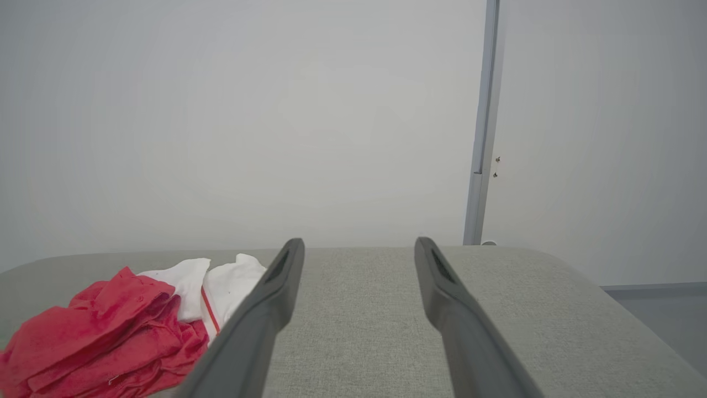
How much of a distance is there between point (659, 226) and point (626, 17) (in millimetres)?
557

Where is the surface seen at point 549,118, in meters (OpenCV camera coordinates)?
(0.462, -0.242, 0.636)

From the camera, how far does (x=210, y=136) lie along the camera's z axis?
606mm

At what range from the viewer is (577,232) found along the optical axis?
736 mm

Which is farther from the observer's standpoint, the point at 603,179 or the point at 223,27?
the point at 603,179

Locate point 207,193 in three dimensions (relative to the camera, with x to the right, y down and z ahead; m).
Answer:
(-0.351, -0.065, 0.650)

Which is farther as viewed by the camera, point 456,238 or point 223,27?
point 456,238

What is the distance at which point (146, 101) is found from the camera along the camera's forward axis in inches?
22.97

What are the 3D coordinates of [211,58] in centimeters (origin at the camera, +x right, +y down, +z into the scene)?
(-29.4, -33.3, 55.4)

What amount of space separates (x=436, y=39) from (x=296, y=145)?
355mm

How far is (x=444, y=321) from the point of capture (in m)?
0.08

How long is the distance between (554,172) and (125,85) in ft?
3.36

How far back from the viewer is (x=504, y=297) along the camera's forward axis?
0.35 m

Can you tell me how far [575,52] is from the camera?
0.58 m

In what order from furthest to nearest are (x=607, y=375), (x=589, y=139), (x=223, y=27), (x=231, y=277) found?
(x=589, y=139)
(x=223, y=27)
(x=231, y=277)
(x=607, y=375)

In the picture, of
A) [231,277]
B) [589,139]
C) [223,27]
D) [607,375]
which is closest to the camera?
[607,375]

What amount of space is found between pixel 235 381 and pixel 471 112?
644 millimetres

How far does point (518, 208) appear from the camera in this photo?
71.6 cm

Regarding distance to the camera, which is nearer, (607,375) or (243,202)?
(607,375)

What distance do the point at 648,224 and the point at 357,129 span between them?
844mm

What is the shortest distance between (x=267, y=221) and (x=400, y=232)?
1.084ft

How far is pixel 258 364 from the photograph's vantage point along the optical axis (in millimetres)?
66

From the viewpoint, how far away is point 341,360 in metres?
0.27
